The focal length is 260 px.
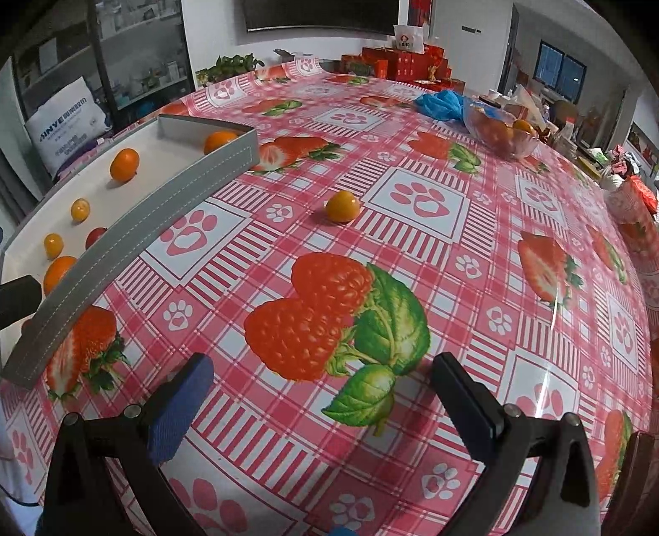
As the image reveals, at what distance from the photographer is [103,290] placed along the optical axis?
131mm

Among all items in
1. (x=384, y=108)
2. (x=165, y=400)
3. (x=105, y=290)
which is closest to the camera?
(x=165, y=400)

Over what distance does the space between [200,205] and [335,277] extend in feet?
0.413

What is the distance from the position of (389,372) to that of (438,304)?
49mm

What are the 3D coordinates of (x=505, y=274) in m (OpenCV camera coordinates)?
(0.121, 0.003, 0.147)

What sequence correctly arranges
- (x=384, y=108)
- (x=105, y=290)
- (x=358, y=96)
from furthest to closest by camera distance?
(x=358, y=96), (x=384, y=108), (x=105, y=290)

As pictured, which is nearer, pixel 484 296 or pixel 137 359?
pixel 137 359

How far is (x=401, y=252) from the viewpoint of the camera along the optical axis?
0.155 metres

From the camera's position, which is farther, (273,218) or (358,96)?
(358,96)

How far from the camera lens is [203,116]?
316 millimetres

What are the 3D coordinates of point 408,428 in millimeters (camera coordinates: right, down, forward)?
(36, 70, 94)

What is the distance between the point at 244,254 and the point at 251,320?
46mm

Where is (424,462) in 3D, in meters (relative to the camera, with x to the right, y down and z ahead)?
(0.043, 0.084, 0.083)

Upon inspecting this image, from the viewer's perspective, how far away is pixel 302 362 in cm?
11.3

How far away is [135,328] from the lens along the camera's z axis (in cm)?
11.7

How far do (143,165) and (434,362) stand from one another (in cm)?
33.7

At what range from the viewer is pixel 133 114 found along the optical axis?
88.9cm

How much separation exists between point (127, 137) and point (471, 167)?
1.394ft

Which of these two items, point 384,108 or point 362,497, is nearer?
point 362,497

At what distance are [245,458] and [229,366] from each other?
0.045 m

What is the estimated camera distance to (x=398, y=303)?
0.436 ft

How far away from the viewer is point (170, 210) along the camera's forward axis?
160mm

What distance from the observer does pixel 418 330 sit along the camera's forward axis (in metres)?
0.124
